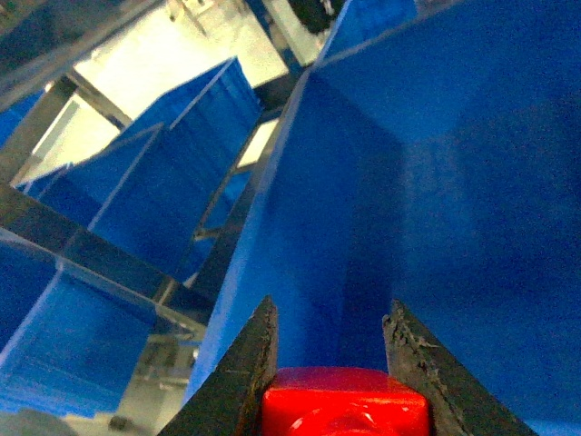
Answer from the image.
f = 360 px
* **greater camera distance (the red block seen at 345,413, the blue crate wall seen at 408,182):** The blue crate wall
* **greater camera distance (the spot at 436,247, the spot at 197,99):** The spot at 197,99
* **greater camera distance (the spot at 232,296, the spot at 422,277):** The spot at 422,277
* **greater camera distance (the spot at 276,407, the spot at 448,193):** The spot at 448,193
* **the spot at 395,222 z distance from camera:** 480 millimeters
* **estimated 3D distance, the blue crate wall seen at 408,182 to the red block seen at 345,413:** 482 millimeters
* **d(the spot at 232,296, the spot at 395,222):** 276 millimeters
